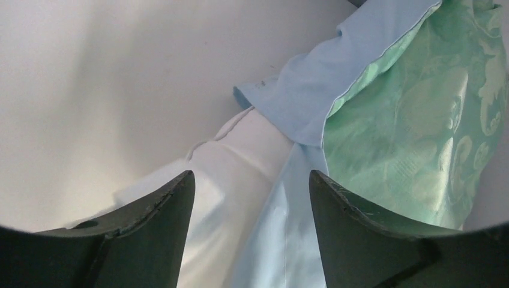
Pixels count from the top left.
<question>The blue cloth located at (283, 242) sits on which side of the fingers, left or right?</question>
<answer>Right.</answer>
<question>i need the depth for the blue cloth located at (283, 242)</question>
<answer>Approximately 187 mm.</answer>
